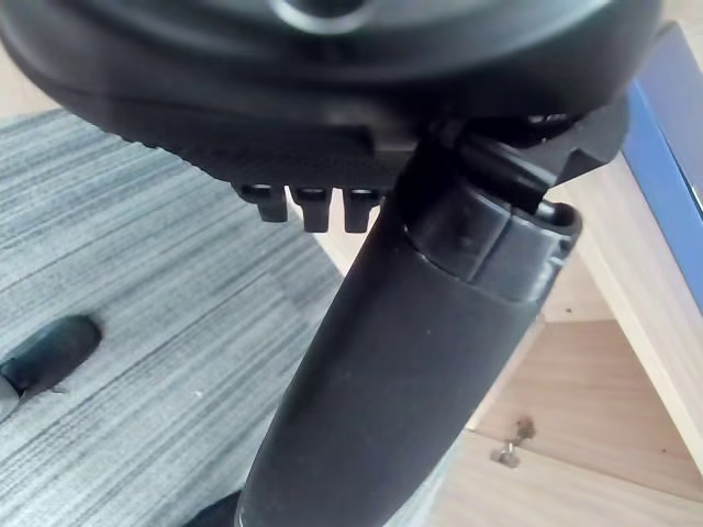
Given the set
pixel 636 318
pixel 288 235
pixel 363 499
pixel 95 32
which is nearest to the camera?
pixel 95 32

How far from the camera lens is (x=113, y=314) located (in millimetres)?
512

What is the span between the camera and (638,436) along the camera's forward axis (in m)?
0.484

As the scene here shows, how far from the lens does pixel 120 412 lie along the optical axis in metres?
0.498

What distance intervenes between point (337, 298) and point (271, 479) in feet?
0.134

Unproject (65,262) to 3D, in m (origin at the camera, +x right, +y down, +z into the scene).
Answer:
(-0.447, -0.025, 0.493)

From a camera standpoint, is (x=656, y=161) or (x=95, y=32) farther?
(x=656, y=161)

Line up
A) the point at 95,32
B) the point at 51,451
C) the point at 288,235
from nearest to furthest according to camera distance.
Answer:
1. the point at 95,32
2. the point at 51,451
3. the point at 288,235

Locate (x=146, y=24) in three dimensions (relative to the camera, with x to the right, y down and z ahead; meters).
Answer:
(-0.024, -0.028, 0.036)

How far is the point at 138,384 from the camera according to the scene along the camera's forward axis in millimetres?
514

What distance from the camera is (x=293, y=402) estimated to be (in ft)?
0.219

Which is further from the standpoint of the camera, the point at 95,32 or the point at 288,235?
the point at 288,235

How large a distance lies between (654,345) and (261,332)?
1.828 feet

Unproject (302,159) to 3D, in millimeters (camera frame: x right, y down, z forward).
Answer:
(-13, -25, 68)

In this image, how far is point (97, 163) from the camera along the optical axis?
0.528m

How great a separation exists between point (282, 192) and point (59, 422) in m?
0.572

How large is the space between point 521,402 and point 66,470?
776 millimetres

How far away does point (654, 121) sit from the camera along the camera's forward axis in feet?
1.037

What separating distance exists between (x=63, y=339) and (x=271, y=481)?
563 mm

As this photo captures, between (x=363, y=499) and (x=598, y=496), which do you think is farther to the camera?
(x=598, y=496)

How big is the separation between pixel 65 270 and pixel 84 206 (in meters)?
0.103

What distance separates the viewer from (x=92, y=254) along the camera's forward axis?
510 mm

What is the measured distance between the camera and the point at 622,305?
321mm
